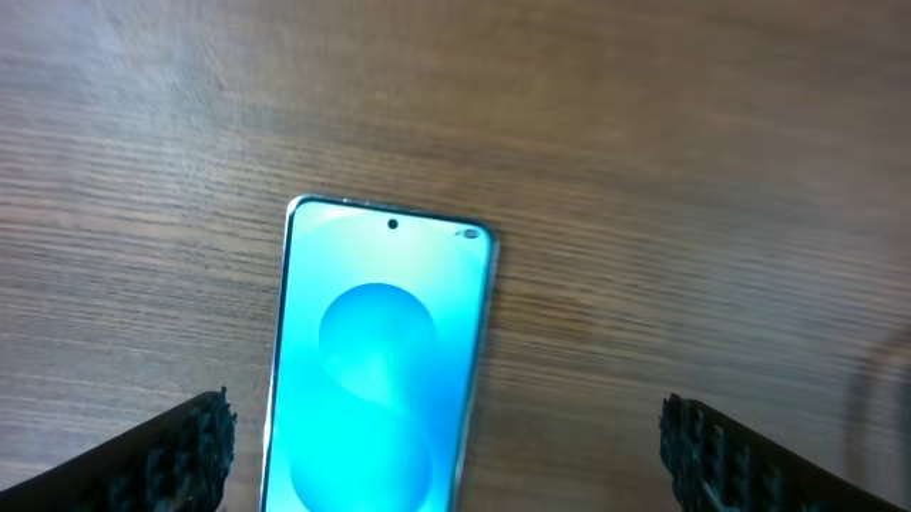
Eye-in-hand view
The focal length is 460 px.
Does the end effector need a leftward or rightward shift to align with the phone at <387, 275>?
left

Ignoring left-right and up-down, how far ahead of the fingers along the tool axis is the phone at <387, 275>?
0.069 meters

